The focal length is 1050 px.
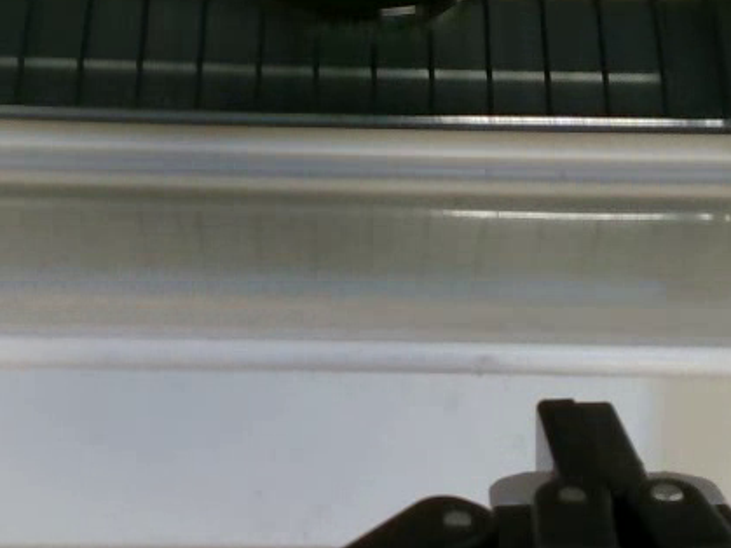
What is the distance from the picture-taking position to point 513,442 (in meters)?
0.408

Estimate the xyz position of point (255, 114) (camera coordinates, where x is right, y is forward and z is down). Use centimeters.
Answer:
(-4.3, 41.0, -6.2)

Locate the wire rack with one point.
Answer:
[318,54]

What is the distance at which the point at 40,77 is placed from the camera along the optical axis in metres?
0.421

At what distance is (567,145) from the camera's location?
399 mm

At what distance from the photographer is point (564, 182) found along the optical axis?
15.90 inches

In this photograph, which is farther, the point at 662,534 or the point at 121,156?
the point at 121,156

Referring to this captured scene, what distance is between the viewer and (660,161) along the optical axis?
401mm

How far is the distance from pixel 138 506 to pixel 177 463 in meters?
0.021

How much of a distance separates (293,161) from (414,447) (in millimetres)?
119

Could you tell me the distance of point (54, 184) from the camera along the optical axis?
398 mm

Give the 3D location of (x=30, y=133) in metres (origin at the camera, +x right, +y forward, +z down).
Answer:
(-0.124, 0.398, -0.052)

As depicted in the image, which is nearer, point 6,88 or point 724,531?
point 724,531

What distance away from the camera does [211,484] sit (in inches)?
15.63

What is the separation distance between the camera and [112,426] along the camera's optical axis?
1.336 feet
